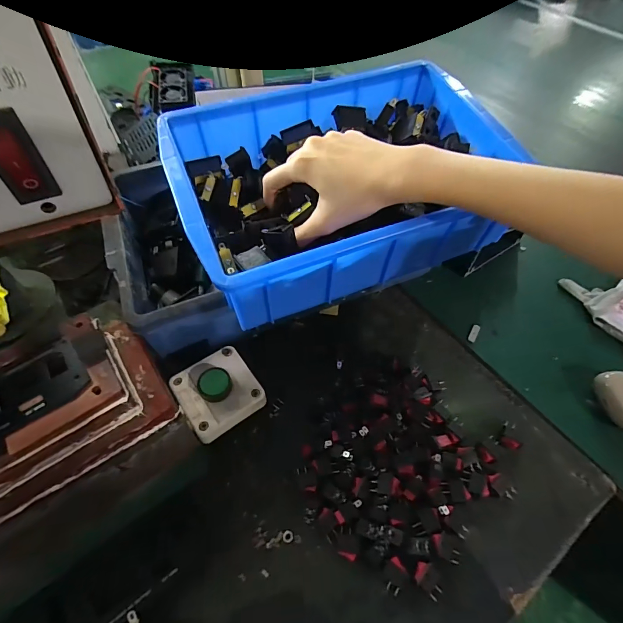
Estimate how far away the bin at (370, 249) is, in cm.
34.4
